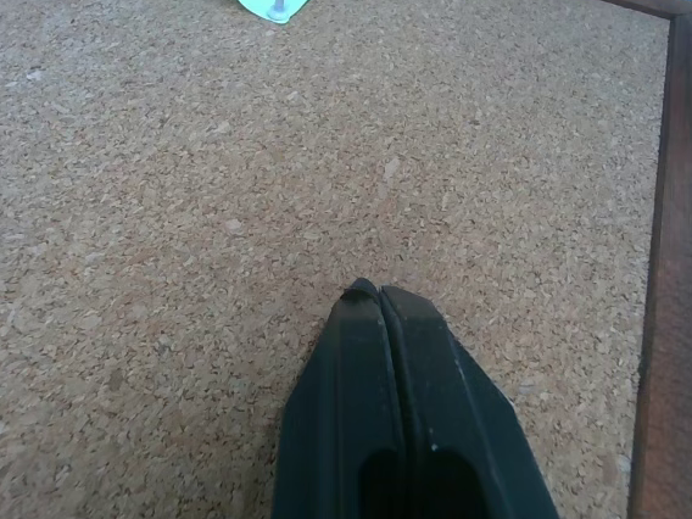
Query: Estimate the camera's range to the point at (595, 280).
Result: 11.4 centimetres.
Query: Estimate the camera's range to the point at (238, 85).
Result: 14.3 centimetres.
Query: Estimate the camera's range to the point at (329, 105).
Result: 14.2 centimetres.
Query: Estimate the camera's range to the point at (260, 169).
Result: 12.4 centimetres.
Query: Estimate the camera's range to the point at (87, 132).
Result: 12.6 centimetres.
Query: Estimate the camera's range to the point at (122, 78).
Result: 14.0 centimetres.
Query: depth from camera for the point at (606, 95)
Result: 15.9 centimetres.
